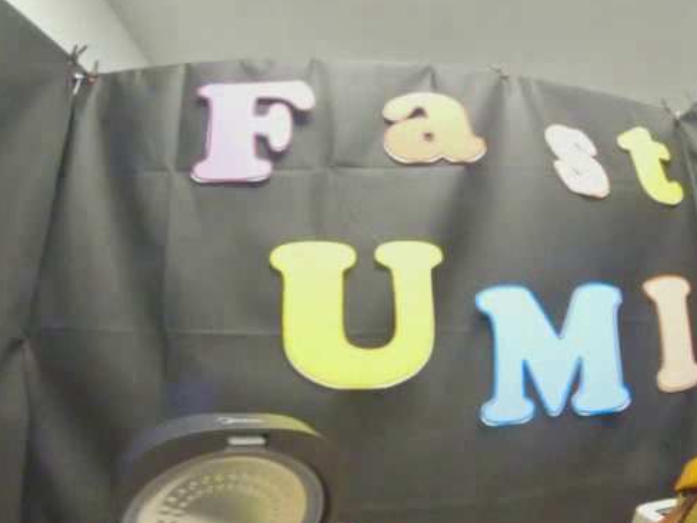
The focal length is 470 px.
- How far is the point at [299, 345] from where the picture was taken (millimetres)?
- around 865 mm
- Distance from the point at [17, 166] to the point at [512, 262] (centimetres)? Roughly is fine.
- around 115 cm
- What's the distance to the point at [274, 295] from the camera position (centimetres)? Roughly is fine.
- around 90 cm
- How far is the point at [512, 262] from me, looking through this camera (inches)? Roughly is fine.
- around 39 in
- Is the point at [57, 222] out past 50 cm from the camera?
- yes
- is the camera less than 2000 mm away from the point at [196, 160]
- yes
